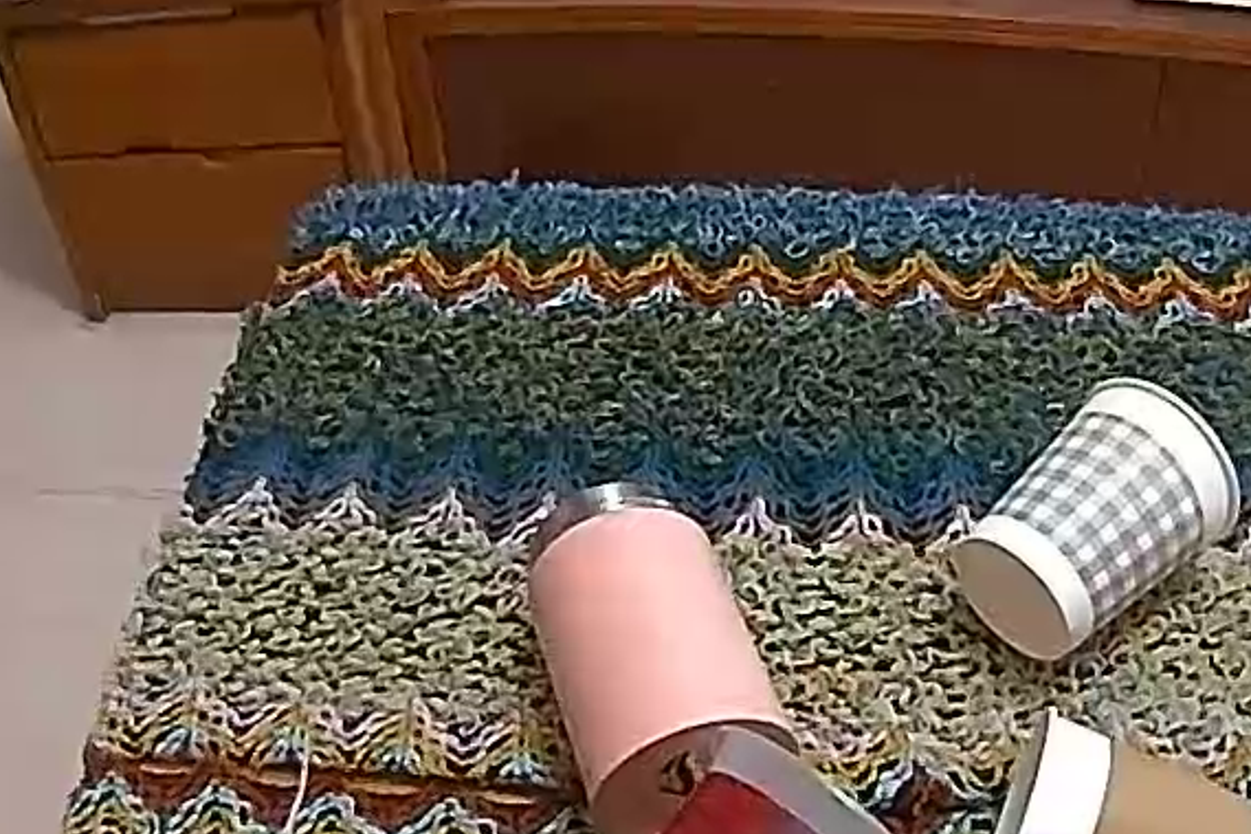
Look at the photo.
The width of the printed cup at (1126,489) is 2.3 inches.
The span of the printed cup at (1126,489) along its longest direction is 4.1 inches.
